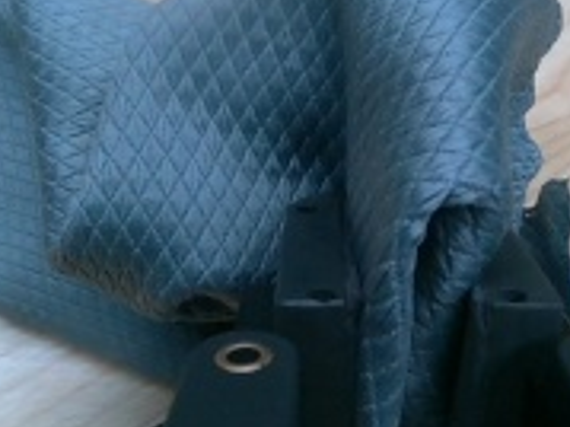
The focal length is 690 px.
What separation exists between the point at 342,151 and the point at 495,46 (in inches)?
1.13

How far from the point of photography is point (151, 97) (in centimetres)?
10.1

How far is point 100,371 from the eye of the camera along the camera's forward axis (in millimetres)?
124

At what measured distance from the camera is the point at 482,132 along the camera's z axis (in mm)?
80

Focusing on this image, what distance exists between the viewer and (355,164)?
0.301 ft

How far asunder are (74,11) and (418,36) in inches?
2.85

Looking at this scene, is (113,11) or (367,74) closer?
(367,74)

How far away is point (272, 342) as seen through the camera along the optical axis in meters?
0.074

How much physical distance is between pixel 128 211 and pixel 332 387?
0.039 metres

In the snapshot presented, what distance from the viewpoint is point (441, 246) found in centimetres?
8.4

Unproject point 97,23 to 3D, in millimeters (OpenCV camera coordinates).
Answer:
(-34, -35, 128)

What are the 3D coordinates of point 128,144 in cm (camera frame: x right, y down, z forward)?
(-2.2, -1.0, 9.9)

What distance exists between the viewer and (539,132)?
0.543 ft

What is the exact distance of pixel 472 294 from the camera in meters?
0.081

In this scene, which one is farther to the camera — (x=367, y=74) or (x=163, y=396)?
(x=163, y=396)

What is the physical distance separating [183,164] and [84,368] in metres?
0.050

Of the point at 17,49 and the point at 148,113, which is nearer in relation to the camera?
the point at 148,113

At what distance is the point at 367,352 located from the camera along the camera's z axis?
81 mm

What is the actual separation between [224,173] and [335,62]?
0.075 feet

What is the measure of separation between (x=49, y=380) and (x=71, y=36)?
6.4 centimetres

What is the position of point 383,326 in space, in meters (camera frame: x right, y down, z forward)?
(0.012, 0.013, 0.080)
